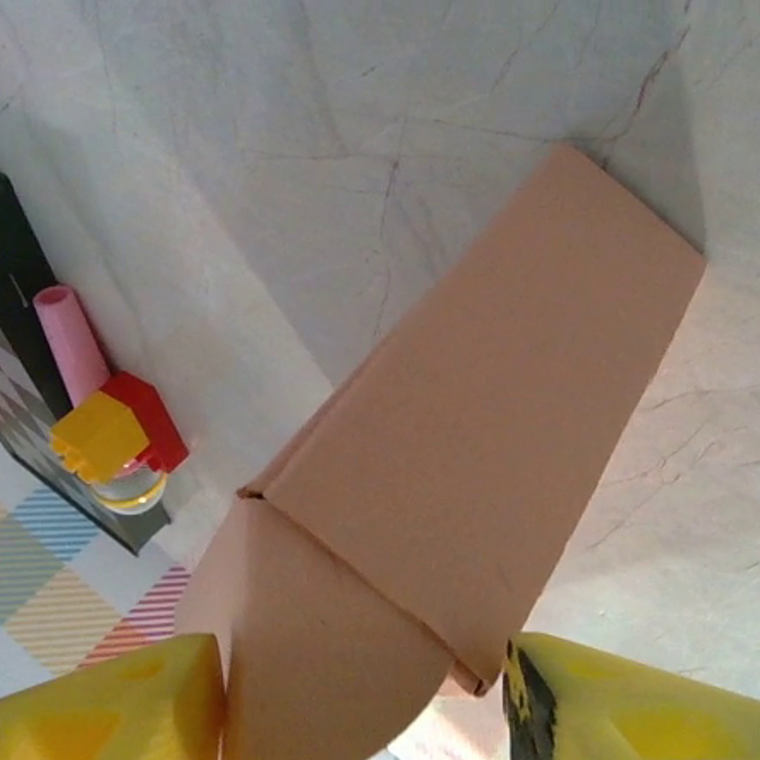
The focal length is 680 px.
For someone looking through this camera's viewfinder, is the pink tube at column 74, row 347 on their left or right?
left
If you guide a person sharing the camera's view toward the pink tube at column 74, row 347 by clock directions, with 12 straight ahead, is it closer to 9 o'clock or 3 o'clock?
9 o'clock
